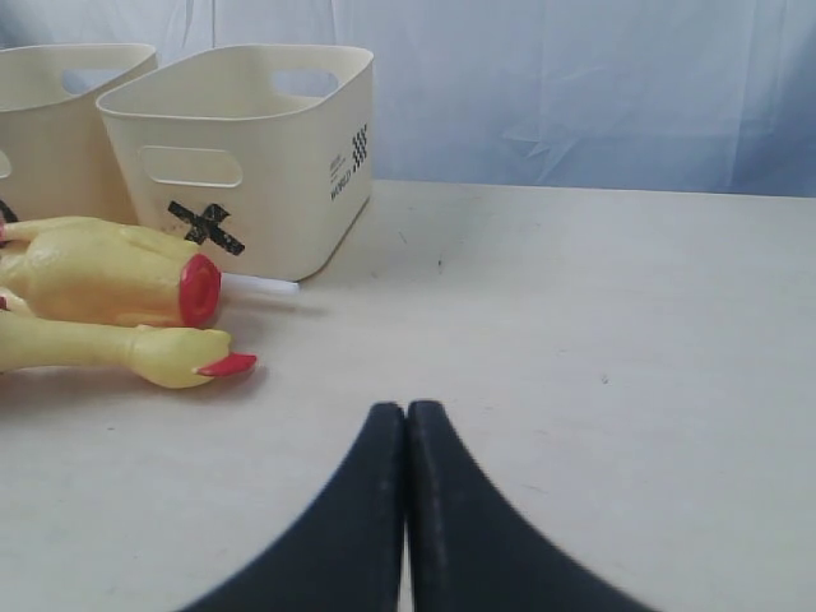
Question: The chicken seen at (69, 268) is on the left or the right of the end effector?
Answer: left

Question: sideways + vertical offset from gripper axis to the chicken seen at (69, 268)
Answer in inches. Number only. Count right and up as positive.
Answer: (-8.4, -2.5)

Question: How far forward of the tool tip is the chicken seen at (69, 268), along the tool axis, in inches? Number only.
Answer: 11.3

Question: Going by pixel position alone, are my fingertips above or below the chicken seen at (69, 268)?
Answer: below

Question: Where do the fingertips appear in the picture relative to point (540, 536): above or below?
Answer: above

